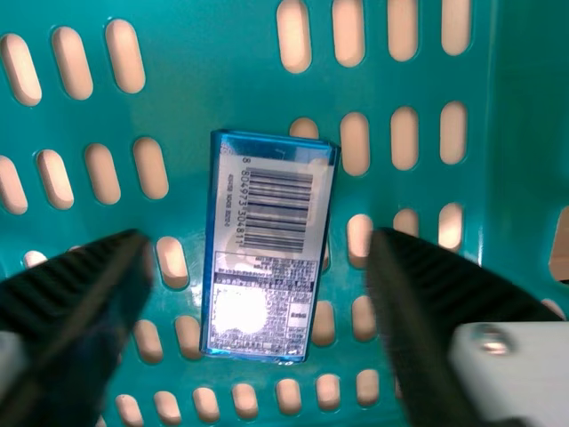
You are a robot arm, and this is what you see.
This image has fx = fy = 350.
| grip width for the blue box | 1.5 inches |
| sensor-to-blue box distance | 4.5 inches |
